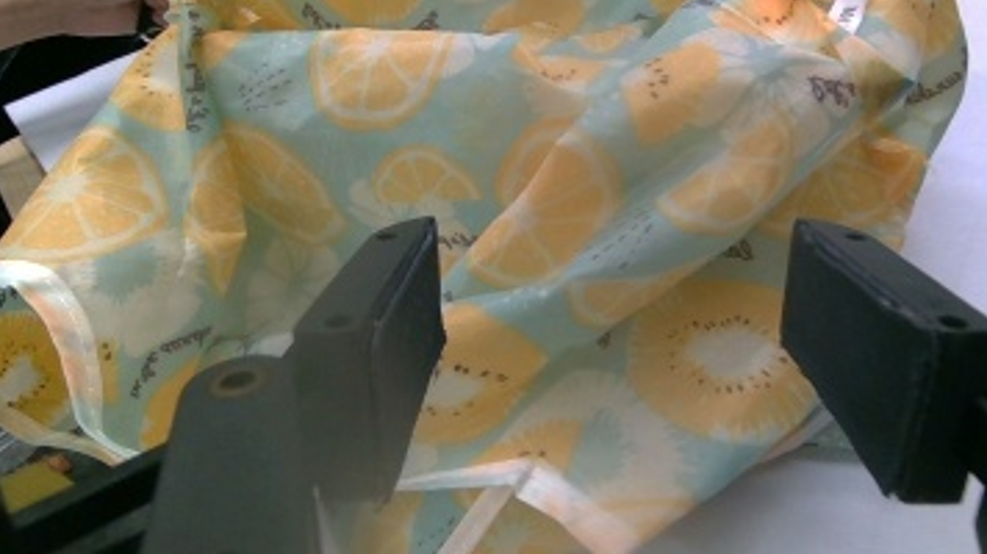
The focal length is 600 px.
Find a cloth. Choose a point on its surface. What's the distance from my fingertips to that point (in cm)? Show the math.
Where the fingertips would meet: pixel (606, 256), depth ≈ 11.2 cm
Cloth: pixel (555, 139), depth ≈ 14.9 cm
Forward = object depth - fingertip depth = 14.9 - 11.2 = 3.7 cm
Right of the fingertips ≈ -1.0 cm
Down from the fingertips ≈ -2.6 cm
Straight-line distance = √(forward² + right² + down²) = √(3.7² + (-1.0)² + (-2.6)²) = 4.6 cm
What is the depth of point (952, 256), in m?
0.211
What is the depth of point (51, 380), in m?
0.198
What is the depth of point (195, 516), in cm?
4.8
